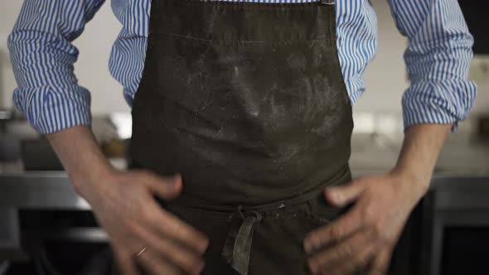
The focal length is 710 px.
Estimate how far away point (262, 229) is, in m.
1.101
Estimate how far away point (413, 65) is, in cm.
122.9
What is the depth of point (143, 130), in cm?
111.8
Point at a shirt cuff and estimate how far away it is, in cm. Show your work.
Position in the image: (54, 108)
Edges: (15, 104), (89, 110)
Span in pixels = √((89 - 15)² + (110 - 104)²) = 74 px
True span ≈ 11.5 cm
Distance = focal length · true span / span in pixels = 710 · 11.5 / 74 = 110.3 cm
